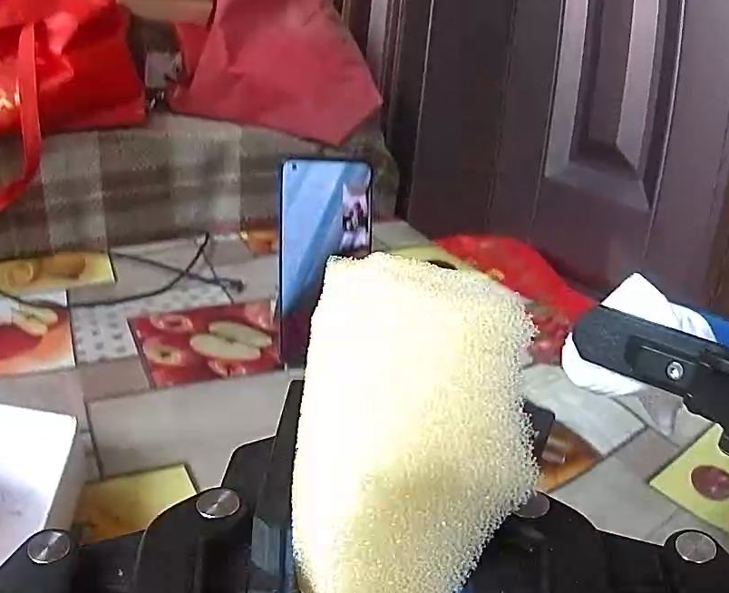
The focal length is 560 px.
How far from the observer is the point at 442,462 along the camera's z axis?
0.07m

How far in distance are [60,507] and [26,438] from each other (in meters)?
0.06

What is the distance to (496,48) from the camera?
33.61 inches

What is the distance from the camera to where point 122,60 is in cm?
65.8

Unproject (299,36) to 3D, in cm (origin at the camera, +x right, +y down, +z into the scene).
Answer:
(-9.0, -35.8, 71.0)

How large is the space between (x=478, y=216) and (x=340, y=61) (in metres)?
0.38

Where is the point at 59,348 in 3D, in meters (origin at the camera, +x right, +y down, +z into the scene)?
(-0.253, 0.046, 0.414)

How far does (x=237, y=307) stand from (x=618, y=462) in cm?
35.9

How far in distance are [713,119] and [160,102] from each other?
0.80 meters

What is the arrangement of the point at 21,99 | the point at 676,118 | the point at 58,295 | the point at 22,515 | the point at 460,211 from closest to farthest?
the point at 22,515 < the point at 58,295 < the point at 21,99 < the point at 676,118 < the point at 460,211

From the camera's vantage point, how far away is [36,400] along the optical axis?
349 mm

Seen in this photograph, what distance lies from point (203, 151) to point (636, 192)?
604mm

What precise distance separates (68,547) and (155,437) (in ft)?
0.96

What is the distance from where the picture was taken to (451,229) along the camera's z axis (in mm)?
955

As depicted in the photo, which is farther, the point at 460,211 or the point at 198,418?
the point at 460,211

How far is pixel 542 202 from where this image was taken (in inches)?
34.32

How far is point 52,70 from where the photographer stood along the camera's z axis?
565 mm

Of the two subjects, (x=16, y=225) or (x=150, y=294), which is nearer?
(x=150, y=294)

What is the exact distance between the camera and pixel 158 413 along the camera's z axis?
36.2cm

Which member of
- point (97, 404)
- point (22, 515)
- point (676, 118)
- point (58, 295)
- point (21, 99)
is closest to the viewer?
point (22, 515)

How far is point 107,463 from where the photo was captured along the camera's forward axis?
0.31 meters

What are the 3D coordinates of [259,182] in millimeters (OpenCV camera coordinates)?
(-145, -157, 753)

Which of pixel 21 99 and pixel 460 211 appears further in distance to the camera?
pixel 460 211
